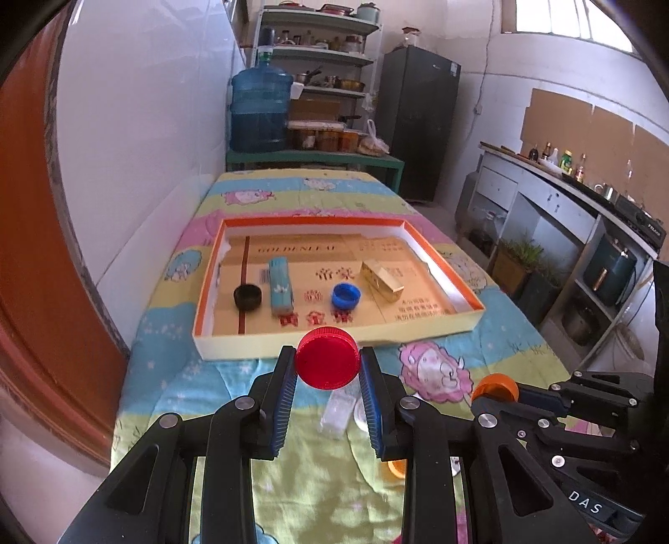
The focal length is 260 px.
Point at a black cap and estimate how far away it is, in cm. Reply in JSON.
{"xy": [248, 296], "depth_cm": 25.8}
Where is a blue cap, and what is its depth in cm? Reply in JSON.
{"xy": [346, 296], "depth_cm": 28.9}
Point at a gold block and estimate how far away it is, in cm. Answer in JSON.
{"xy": [381, 279], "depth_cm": 29.7}
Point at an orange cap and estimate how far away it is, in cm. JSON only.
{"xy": [496, 387], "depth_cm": 11.7}
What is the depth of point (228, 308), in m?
0.257
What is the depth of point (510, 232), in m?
1.198
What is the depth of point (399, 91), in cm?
157.2
